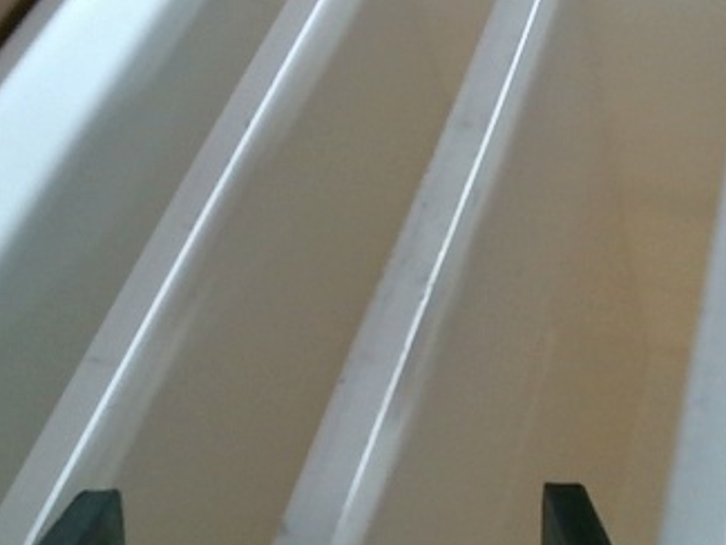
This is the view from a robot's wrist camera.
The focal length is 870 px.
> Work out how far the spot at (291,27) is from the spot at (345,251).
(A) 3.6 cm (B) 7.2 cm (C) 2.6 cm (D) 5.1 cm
(B)
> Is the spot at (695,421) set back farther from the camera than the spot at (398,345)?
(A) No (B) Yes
(A)
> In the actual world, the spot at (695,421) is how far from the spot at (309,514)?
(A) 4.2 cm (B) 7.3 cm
(B)
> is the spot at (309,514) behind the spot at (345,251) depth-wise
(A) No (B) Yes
(A)
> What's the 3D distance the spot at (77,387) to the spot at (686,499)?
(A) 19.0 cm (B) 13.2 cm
(B)
